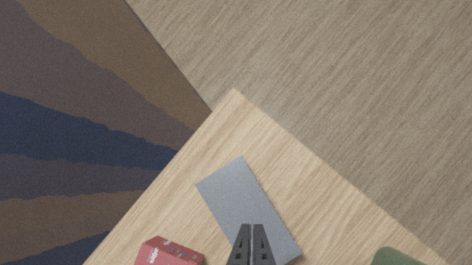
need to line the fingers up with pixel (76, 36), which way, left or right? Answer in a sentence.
Relative to the gripper, pixel (76, 36) is on the left.
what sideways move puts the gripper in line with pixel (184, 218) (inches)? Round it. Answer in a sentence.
The side offset from the fingertips to pixel (184, 218) works out to 3 inches to the left.
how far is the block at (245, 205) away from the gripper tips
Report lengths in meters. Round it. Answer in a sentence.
The block at (245, 205) lies roughly 0.12 meters from the fingertips.
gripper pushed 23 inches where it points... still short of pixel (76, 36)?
No.
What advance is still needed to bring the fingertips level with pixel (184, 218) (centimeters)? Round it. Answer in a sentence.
For the fingertips to be even with pixel (184, 218), the arm must advance 11 centimeters.
